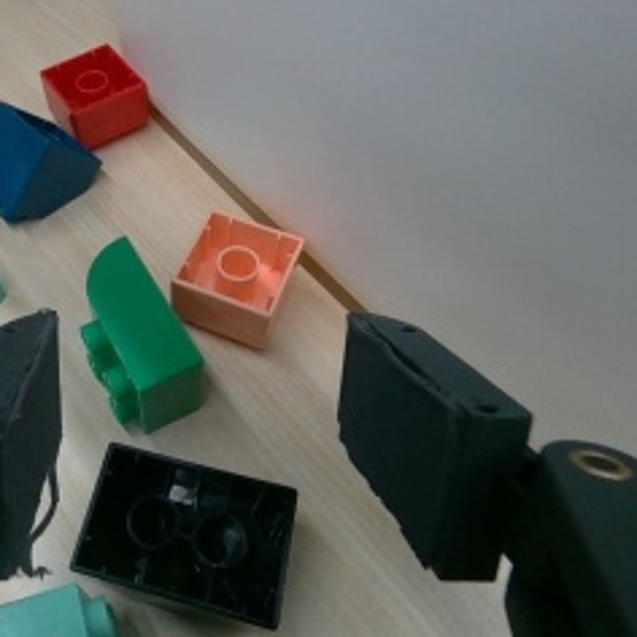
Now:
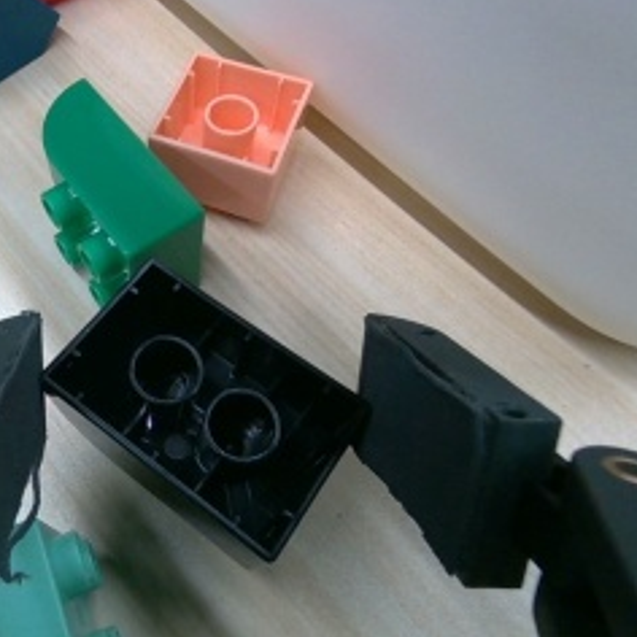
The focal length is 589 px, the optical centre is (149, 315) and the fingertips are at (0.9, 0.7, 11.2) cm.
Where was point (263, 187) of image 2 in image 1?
[262, 324]
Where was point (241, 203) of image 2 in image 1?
[245, 334]
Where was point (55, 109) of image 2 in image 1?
[99, 260]
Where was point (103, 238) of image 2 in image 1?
[123, 371]
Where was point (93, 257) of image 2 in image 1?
[112, 386]
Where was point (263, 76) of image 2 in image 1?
[264, 233]
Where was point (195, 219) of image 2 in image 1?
[196, 364]
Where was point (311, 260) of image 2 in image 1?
[301, 380]
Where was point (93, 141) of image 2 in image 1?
[126, 288]
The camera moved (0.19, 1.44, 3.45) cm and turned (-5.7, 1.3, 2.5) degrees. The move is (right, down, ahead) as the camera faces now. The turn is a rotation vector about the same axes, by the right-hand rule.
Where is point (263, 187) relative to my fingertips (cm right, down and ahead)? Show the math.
Same point in image 1: (262, 324)
Lens distortion: small
With the camera's turn undone = (262, 324) rotated by (5.7, -1.3, -2.5) degrees = (248, 261)
Shift in y = 261 - 187 = 74 px
Pixels from centre = 261 - 315 = -54 px
Depth = (focal length · move down - pixels from centre · move ahead) / shift = (589 · 1.44 - (-54) · 3.45) / 74 = (848.16 - (-186.3)) / 74 = 1034.46 / 74 = 14.0 cm
Right of the camera = (x - centre x) · depth / focal length = (263 - 149) · 14.0 / 589 = 2.7 cm
Down from the camera = (y - centre y) · depth / focal length = (187 - 315) · 14.0 / 589 = -3.0 cm
Offset = (right, down, depth) - fingertips = (2.7, -3.0, 14.0) - (0.9, 0.7, 11.2) = (1.8, -3.7, 2.8) cm
Between the fingers? no
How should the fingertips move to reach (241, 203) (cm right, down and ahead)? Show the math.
Same point in image 1: (245, 334)
Lens distortion: small
With the camera's turn undone = (245, 334) rotated by (5.7, -1.3, -2.5) degrees = (231, 271)
Shift in y = 271 - 203 = 68 px
Pixels from centre = 271 - 315 = -44 px
Depth = (focal length · move down - pixels from centre · move ahead) / shift = (589 · 1.44 - (-44) · 3.45) / 68 = (848.16 - (-151.8)) / 68 = 999.96 / 68 = 14.7 cm
Right of the camera = (x - centre x) · depth / focal length = (241 - 149) · 14.7 / 589 = 2.3 cm
Down from the camera = (y - centre y) · depth / focal length = (203 - 315) · 14.7 / 589 = -2.8 cm
Offset = (right, down, depth) - fingertips = (2.3, -2.8, 14.7) - (0.9, 0.7, 11.2) = (1.4, -3.5, 3.5) cm
Between the fingers? no
